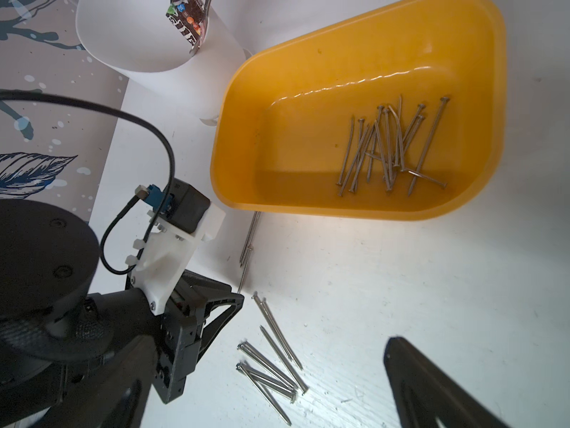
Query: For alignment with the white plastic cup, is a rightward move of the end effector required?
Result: no
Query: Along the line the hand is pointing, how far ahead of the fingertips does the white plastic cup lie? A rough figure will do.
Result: 28 cm
